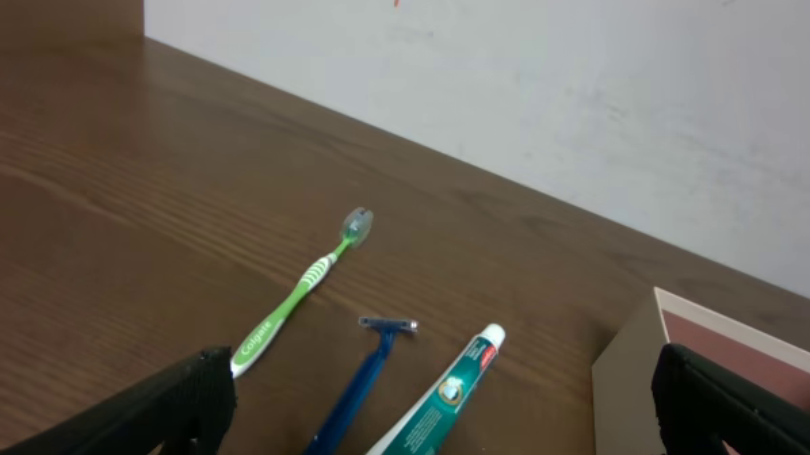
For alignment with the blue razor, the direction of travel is left.
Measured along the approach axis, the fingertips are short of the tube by 10.0 cm.
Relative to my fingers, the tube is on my left.
